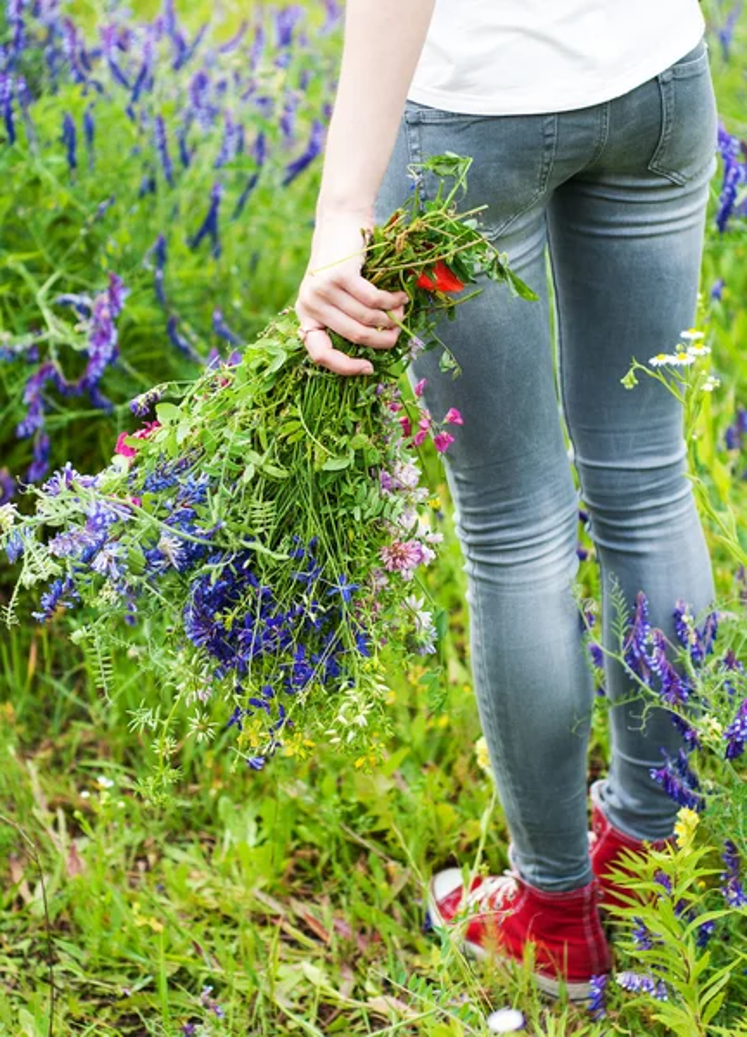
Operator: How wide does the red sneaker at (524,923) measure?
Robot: 0.3 feet
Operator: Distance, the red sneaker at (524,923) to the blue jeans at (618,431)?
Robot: 2.0 feet
